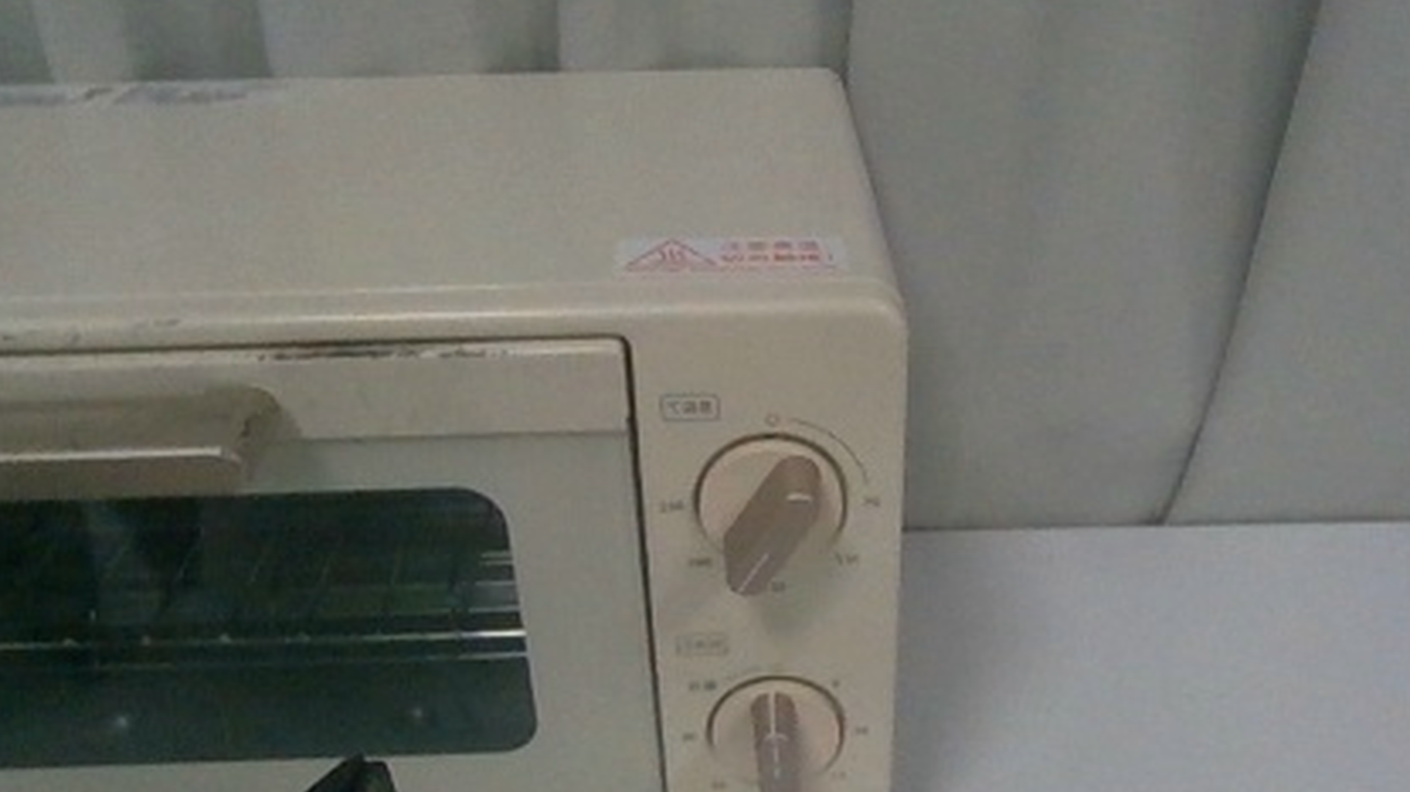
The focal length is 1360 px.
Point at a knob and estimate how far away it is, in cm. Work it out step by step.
Pixel: (776, 521)
Opposite edges: (715, 541), (826, 463)
Apparent size = √((826 − 715)² + (541 − 463)²) = 136 px
True size ≈ 3.4 cm
Depth = focal length × true size / apparent size = 1360 × 3.4 / 136 = 34.0 cm
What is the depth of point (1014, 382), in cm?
55.2
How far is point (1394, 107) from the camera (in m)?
0.46
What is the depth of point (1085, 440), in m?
0.57
